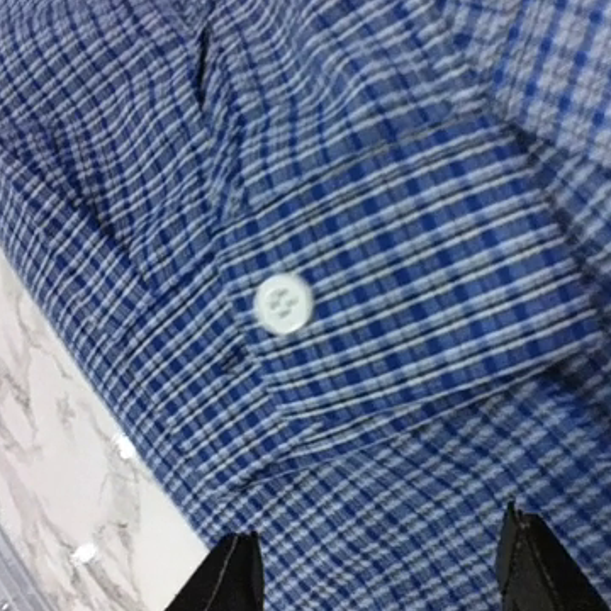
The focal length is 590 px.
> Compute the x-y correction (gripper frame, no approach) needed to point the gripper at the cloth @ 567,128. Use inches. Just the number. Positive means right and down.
1.6, -2.5
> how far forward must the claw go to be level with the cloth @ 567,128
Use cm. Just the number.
4.7
